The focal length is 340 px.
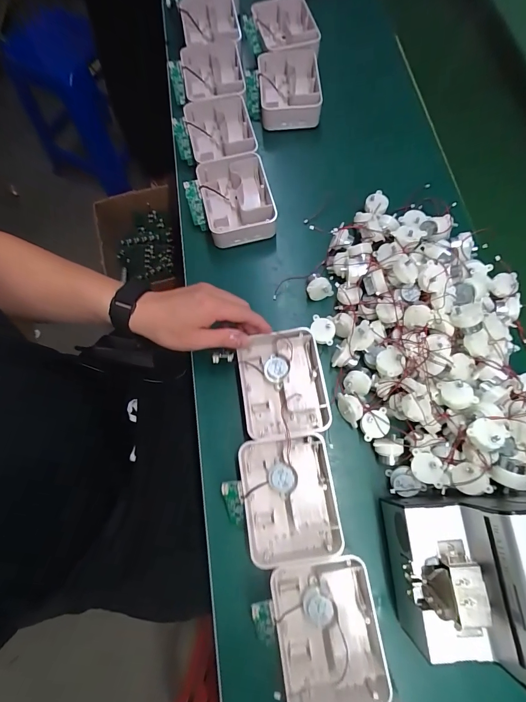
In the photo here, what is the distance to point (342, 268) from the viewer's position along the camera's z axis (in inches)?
17.76

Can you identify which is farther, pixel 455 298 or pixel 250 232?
pixel 250 232

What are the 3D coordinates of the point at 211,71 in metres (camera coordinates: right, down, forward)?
(-0.090, -0.493, 0.601)

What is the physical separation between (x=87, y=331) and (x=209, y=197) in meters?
0.27

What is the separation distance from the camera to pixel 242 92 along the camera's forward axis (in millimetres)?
555

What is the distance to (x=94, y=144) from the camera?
48.95 inches

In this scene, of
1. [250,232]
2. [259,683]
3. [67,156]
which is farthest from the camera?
[67,156]

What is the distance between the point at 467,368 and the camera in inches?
15.80

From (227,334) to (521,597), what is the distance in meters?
0.34

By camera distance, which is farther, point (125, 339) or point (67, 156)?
point (67, 156)

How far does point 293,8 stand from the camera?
0.61 metres

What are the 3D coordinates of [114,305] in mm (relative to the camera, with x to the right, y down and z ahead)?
(-164, -50, 375)

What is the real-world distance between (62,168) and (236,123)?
3.562ft

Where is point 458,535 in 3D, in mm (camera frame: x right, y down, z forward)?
(182, 172, 318)

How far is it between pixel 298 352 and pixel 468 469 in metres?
0.23

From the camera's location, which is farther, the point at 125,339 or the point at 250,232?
the point at 250,232

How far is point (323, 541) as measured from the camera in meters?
0.39

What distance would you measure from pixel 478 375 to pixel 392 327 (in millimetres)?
111

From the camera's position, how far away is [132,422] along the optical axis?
0.53 meters

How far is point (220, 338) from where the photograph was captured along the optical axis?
0.38 m

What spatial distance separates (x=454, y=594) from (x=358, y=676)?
153 mm

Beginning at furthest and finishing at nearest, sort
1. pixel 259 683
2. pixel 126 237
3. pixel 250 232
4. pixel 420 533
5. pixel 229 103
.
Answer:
pixel 126 237 > pixel 229 103 > pixel 250 232 > pixel 259 683 > pixel 420 533

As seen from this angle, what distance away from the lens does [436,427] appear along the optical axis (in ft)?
1.30
